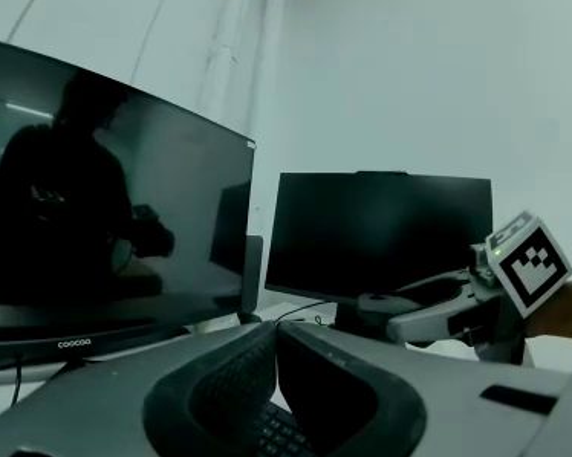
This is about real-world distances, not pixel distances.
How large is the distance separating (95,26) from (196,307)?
672 mm

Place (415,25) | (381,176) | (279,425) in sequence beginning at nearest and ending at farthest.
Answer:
(279,425), (381,176), (415,25)

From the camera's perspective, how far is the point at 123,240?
0.271m

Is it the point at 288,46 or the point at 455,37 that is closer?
the point at 455,37

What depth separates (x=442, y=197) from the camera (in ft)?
1.585

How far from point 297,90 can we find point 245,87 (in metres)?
0.255

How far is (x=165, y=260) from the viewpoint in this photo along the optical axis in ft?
1.075

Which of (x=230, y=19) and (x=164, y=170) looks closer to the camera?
(x=164, y=170)

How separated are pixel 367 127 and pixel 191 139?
26.18 inches

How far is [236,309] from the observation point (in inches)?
18.06

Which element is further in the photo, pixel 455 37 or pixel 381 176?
pixel 455 37

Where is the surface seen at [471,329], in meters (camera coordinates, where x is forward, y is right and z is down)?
(0.187, 0.183, 0.101)

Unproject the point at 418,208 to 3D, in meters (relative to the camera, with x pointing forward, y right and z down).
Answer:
(0.502, 0.309, -0.043)

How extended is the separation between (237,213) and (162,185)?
0.162m

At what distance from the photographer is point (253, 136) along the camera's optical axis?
740 millimetres

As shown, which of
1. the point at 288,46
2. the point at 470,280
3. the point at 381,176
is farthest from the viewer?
the point at 288,46

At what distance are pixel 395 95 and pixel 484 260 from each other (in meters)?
0.768

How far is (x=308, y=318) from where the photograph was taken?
2.361ft

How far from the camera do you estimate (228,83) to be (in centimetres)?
57.9

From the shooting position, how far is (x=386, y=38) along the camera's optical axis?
758 millimetres

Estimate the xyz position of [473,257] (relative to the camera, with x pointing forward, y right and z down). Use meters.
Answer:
(0.227, 0.214, 0.036)

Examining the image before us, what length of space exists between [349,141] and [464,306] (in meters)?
0.728

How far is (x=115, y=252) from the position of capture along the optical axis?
26.4 cm
